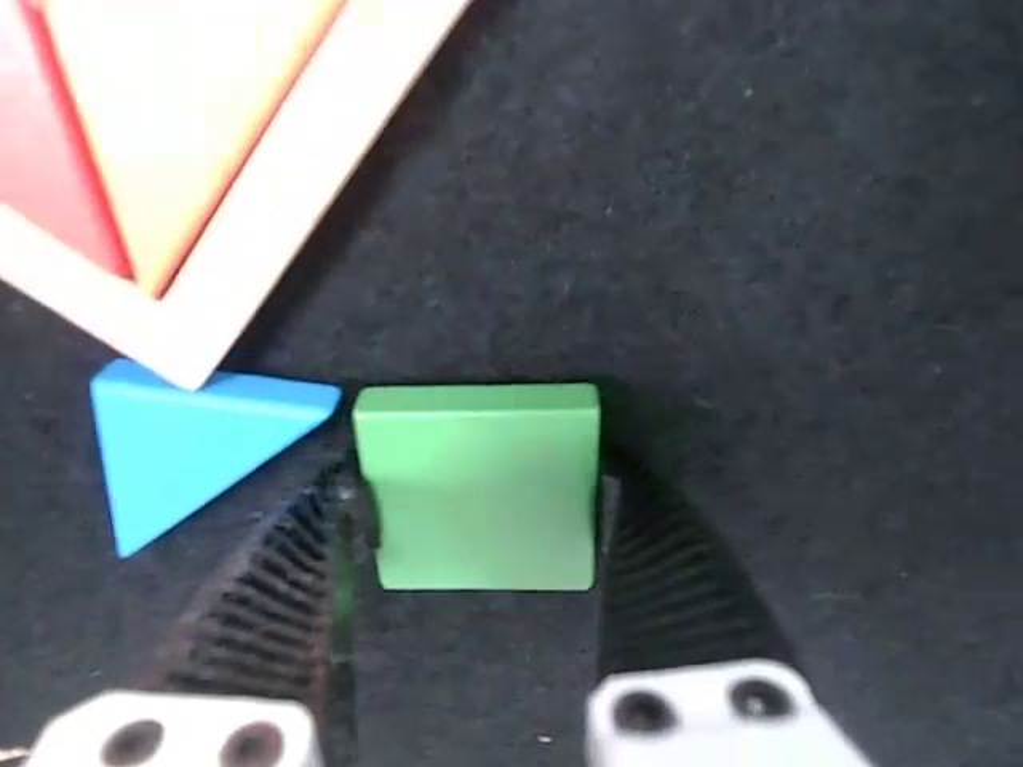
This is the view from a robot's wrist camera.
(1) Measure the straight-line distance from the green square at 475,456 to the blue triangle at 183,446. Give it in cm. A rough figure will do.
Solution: 4
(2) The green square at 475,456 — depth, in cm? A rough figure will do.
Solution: 11
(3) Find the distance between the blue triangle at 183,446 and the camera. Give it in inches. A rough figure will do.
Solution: 4
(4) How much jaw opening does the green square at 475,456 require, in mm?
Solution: 35
